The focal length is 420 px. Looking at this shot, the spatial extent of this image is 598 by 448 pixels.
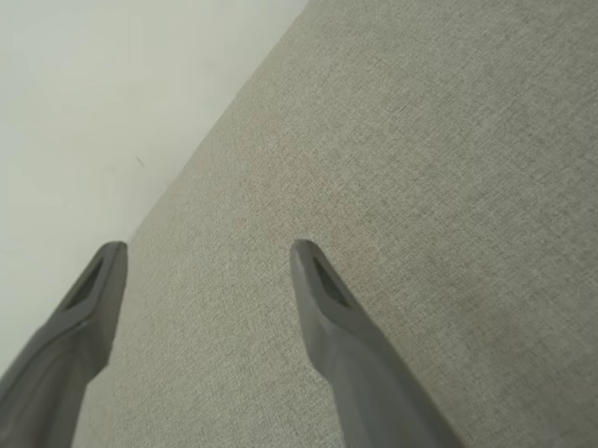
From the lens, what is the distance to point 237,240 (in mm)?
272

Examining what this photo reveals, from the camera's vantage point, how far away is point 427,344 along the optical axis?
0.168 meters

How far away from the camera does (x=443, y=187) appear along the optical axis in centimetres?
18.6

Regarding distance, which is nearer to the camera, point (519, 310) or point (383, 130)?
point (519, 310)

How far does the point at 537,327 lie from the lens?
0.489 feet

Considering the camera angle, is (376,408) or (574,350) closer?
(376,408)

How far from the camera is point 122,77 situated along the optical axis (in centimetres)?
52.2

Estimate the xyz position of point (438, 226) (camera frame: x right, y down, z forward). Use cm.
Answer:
(5.6, 0.1, 18.1)

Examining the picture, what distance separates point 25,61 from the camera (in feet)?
1.545

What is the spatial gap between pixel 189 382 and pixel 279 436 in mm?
78

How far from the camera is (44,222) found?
2.019ft

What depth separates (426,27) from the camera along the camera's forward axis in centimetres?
23.3

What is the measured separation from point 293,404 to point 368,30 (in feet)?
0.737

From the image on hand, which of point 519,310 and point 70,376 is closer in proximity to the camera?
point 70,376

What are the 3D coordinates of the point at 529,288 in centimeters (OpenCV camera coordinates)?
(7.6, 2.1, 15.4)

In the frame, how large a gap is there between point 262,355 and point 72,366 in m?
0.156

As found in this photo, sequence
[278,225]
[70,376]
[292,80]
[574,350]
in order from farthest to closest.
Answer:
[292,80]
[278,225]
[574,350]
[70,376]

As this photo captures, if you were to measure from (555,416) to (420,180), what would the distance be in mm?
98

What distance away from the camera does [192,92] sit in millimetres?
563

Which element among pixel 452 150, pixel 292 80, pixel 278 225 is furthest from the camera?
pixel 292 80

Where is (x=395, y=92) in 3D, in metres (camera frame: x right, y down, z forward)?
(0.050, -0.069, 0.227)

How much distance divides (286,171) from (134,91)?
37.7cm

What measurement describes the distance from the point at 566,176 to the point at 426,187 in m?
0.050
